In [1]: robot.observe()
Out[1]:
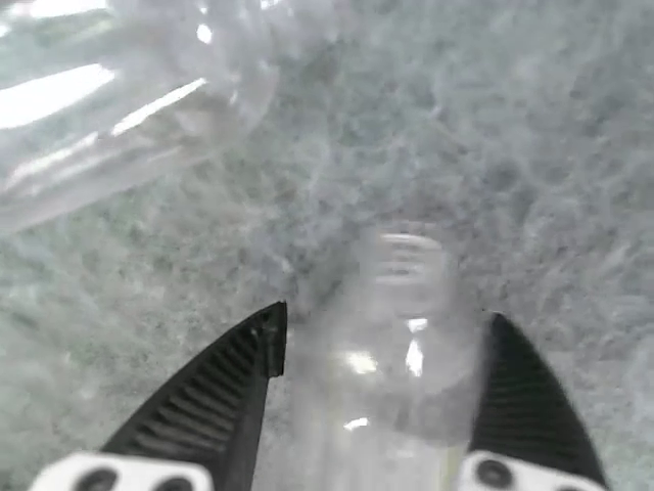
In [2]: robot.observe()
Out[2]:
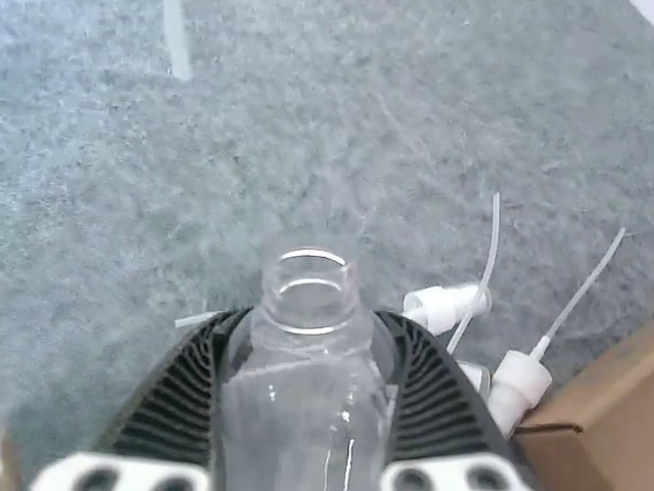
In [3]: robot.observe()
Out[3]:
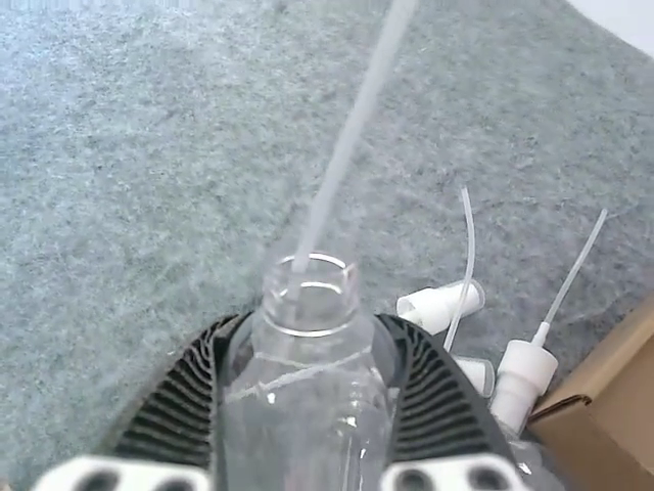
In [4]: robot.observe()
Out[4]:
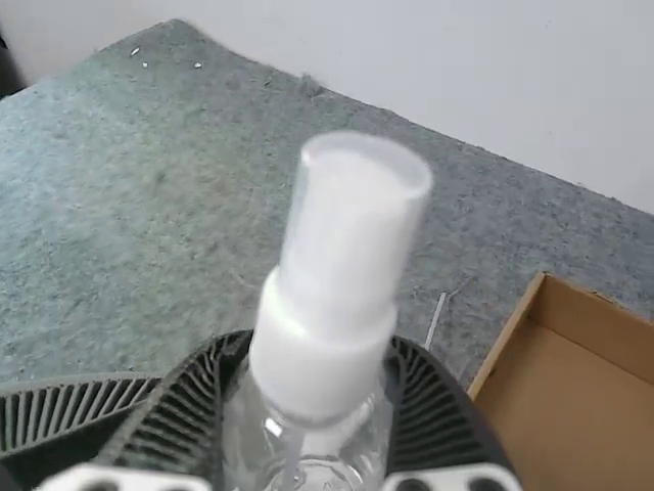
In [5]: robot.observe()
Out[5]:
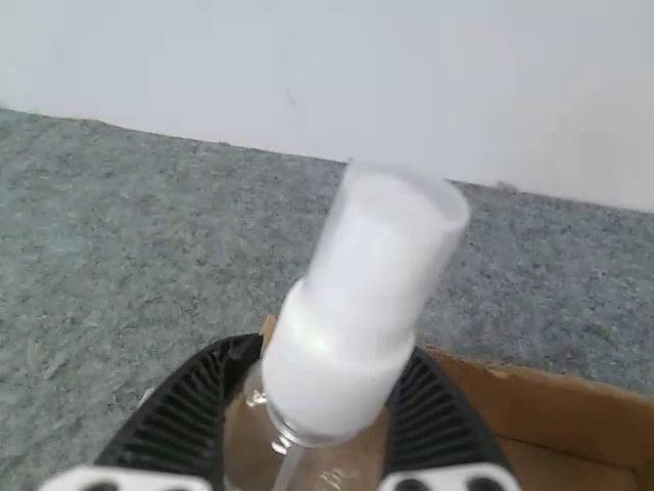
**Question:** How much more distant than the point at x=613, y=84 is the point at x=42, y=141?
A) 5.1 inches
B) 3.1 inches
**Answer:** B

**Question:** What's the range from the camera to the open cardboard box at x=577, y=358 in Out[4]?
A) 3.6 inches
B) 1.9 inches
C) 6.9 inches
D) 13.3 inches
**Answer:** D

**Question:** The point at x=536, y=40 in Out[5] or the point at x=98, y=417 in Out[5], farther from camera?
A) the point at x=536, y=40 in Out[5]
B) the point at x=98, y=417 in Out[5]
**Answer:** A

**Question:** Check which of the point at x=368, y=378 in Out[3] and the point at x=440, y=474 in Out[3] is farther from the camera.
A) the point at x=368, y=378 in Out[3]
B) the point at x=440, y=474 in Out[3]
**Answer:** A

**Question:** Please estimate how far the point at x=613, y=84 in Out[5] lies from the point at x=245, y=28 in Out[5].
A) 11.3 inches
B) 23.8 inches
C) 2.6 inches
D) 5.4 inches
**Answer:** A

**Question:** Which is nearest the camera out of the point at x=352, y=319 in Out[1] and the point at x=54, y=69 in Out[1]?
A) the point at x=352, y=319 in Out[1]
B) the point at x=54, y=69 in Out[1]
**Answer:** B

